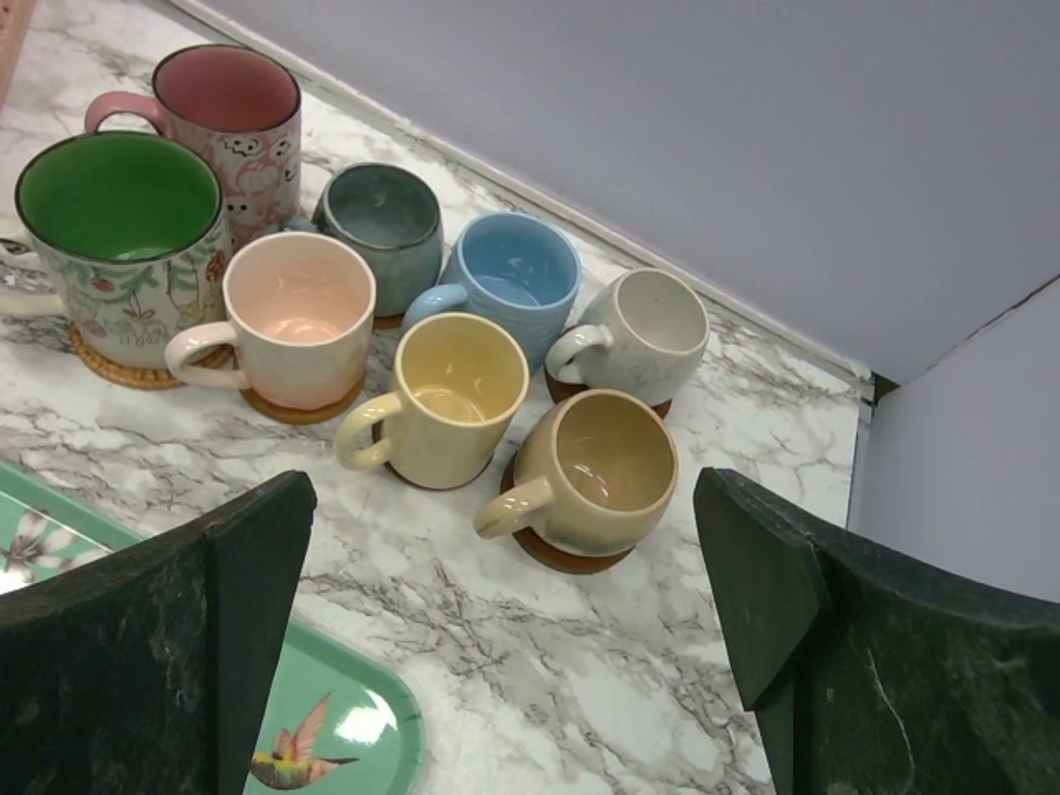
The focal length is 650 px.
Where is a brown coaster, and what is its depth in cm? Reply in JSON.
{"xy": [130, 376], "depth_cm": 42.5}
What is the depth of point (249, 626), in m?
0.114
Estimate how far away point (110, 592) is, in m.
0.080
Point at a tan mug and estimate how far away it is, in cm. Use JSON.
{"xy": [598, 459], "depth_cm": 46.0}
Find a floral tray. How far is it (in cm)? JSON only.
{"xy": [343, 721], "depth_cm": 36.8}
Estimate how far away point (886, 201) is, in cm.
53.2
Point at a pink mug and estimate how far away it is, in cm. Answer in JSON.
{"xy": [226, 100], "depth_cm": 44.0}
